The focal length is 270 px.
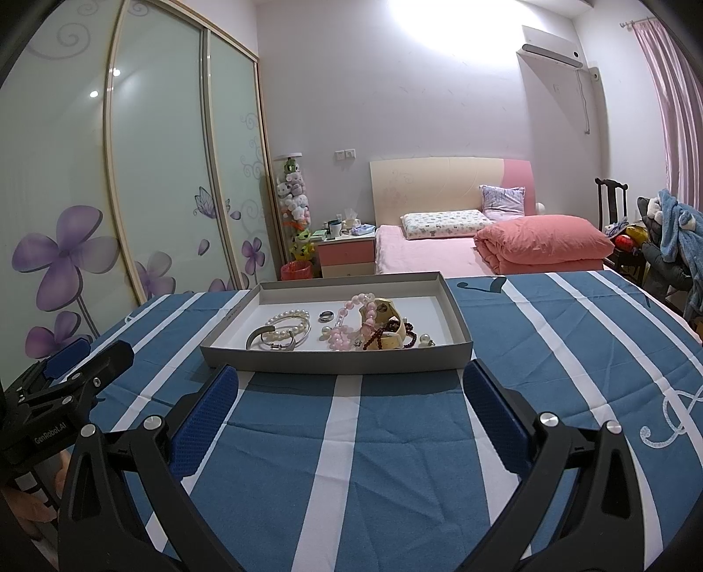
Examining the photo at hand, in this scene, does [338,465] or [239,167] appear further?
[239,167]

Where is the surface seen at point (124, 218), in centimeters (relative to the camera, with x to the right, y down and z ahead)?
(-92.5, -27.6, 79.2)

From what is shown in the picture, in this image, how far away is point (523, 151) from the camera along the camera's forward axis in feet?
6.177

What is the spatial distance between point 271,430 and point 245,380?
89 millimetres

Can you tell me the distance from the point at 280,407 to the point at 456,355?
0.618 feet

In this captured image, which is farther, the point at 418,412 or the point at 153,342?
the point at 153,342

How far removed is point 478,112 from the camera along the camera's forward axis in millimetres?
1820

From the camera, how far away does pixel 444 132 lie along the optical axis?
6.370 ft

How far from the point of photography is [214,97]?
1302 millimetres

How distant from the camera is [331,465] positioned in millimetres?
183

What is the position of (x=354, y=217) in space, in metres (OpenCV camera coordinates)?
(0.026, -0.554, 2.169)

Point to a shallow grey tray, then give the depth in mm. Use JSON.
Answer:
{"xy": [334, 359], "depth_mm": 277}

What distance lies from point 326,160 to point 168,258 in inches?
61.90

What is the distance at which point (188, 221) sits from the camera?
123.5 centimetres

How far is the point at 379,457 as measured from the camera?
0.610ft

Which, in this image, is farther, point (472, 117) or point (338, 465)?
point (472, 117)

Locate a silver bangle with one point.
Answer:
(273,338)

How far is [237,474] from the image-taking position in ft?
0.566

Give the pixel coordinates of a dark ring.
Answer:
(326, 315)

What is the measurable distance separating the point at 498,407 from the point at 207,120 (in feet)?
6.049
